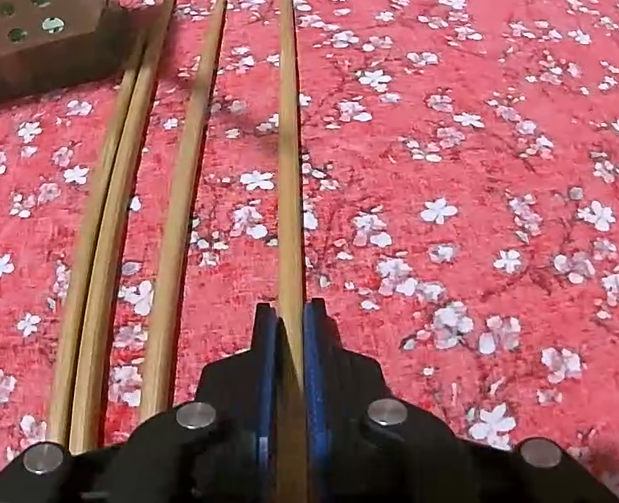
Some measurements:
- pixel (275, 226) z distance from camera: 15.0 cm
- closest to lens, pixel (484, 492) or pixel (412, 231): pixel (484, 492)
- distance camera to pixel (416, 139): 16.6 cm
